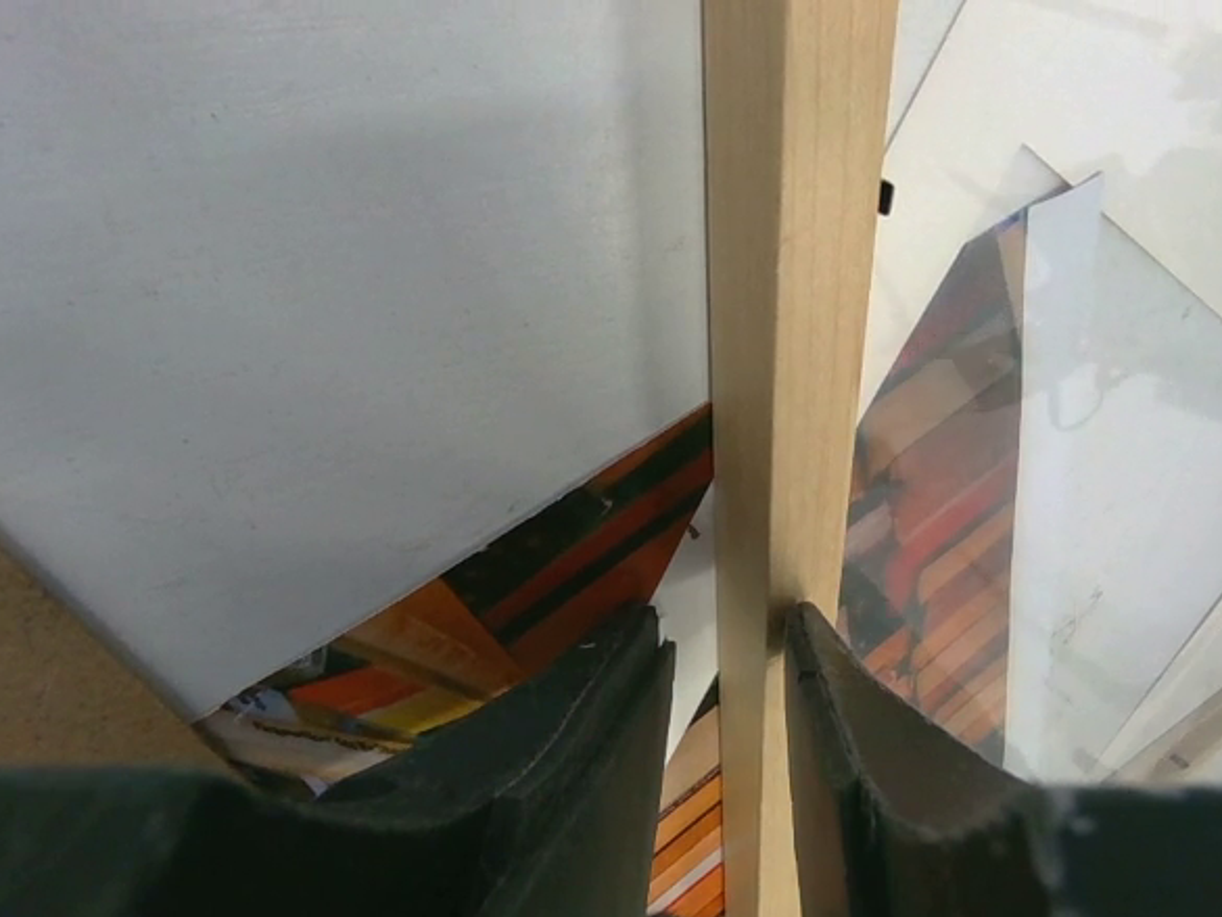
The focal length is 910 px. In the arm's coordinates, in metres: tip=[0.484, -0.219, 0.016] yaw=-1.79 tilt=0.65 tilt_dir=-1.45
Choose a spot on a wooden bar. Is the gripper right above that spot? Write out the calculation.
Wooden bar: at (799, 53)
Going straight down, the gripper lands at: (692, 589)
Gap right in the image ≈ 0.009 m
Gap up in the image ≈ 0.085 m
Image right, in the arm's axes = (cos(yaw), sin(yaw)) = (cos(-1.79), sin(-1.79)) = (-0.217, -0.976)
Image up, in the arm's axes = (-sin(yaw), cos(yaw)) = (0.976, -0.217)
Move = gap right × image right + gap up × image up = 0.009 × (-0.217, -0.976) + 0.085 × (0.976, -0.217) = (0.081, -0.027) m
Target = tip + move = (0.484, -0.219) + (0.081, -0.027) = (0.565, -0.246) m
Distance to move = √(0.081² + (-0.027)²) = 0.085 m
Lined up (within 0.02 m)? 0.085 ≥ 0.02, so no
